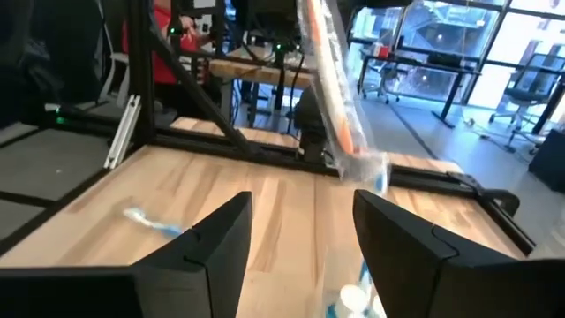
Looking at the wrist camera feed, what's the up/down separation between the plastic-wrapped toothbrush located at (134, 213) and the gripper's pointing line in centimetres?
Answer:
17.0 centimeters down
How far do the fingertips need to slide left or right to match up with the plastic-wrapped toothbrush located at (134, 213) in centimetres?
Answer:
22.7 centimeters to the left
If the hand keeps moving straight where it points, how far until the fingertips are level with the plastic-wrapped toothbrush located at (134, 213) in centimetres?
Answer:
26.8 centimeters
